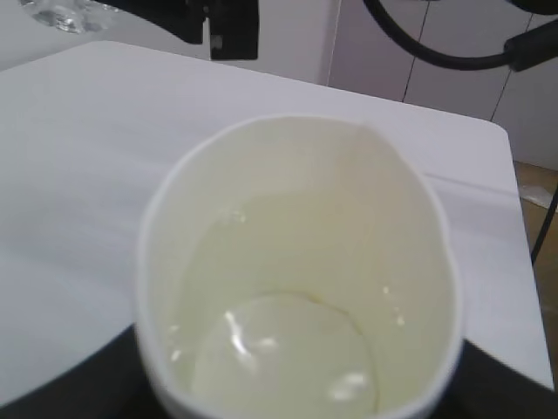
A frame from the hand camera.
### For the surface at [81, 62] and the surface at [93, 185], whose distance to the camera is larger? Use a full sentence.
Of the surface at [81, 62] and the surface at [93, 185], the one sitting further away is the surface at [81, 62].

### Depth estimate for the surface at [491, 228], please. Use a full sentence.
Measured from the camera, the surface at [491, 228] is 35.9 centimeters away.

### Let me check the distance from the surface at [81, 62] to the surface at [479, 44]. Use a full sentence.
The surface at [81, 62] and the surface at [479, 44] sit about 158.9 centimeters from each other.

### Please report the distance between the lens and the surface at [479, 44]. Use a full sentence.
The surface at [479, 44] is at a depth of 170.1 centimeters.

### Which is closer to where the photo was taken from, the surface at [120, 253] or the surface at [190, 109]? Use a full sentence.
Of the surface at [120, 253] and the surface at [190, 109], the camera is closer to the surface at [120, 253].

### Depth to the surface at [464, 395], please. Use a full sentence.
In this image, the depth of the surface at [464, 395] is roughly 6.6 centimeters.

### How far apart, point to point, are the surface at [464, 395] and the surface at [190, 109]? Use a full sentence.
Measured point to point, the surface at [464, 395] and the surface at [190, 109] are 47.0 centimeters apart.

